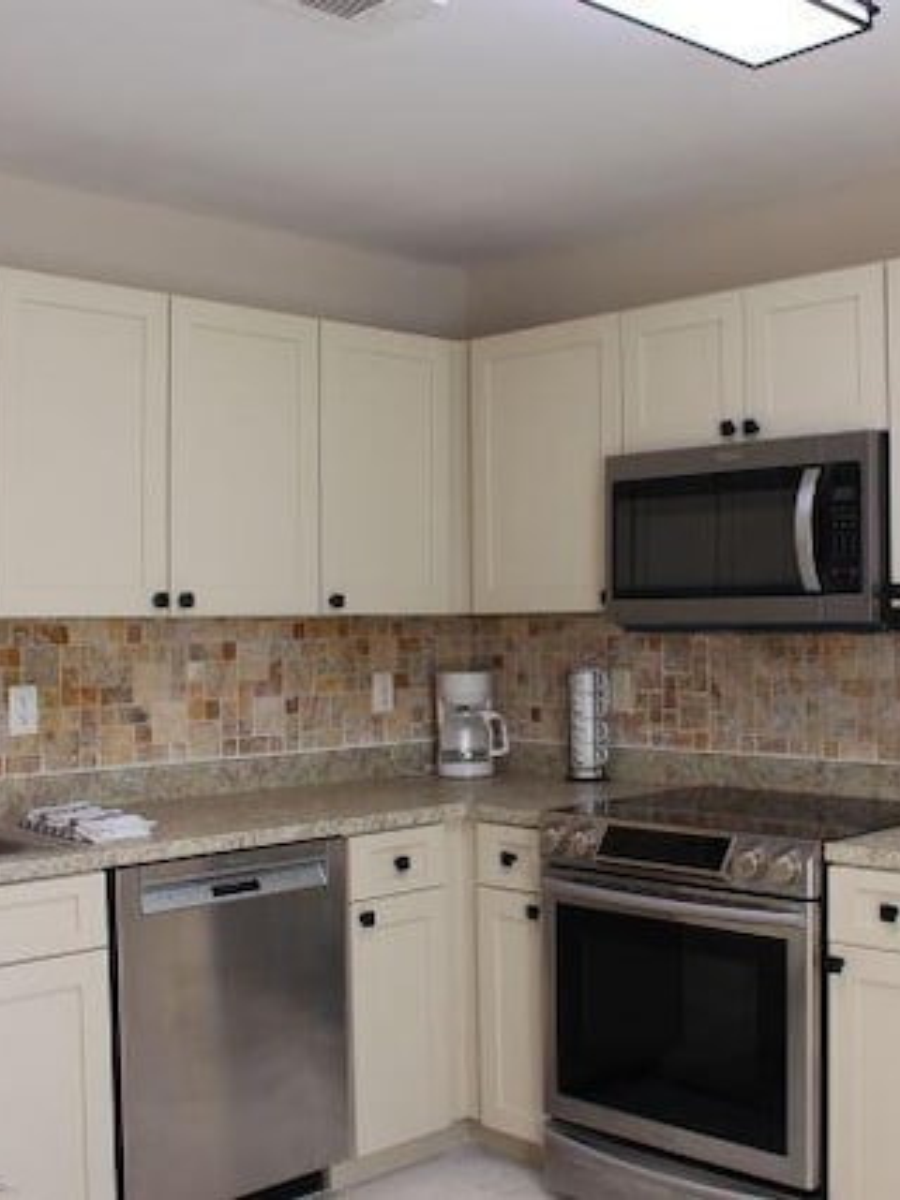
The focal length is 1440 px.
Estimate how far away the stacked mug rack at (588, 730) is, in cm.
393.6
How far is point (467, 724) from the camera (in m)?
4.133
